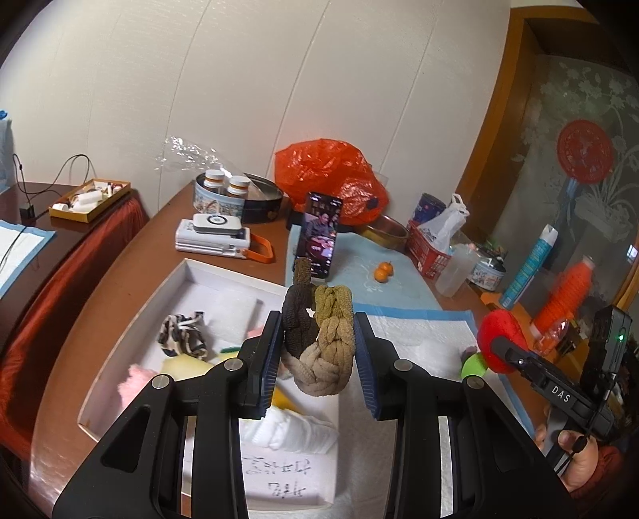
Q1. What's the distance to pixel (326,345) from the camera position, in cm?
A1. 10.3

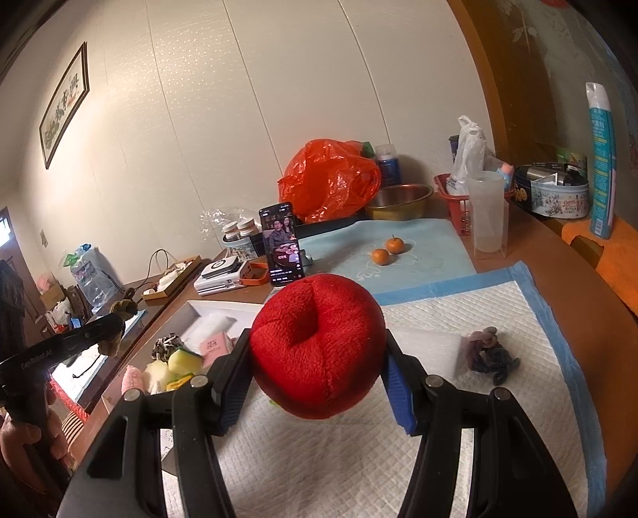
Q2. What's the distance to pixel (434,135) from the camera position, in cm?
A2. 65.6

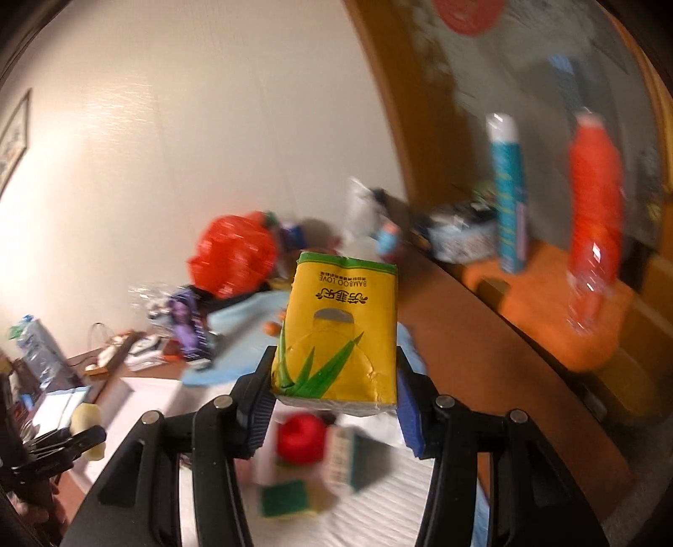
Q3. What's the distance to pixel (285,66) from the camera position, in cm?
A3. 64.3

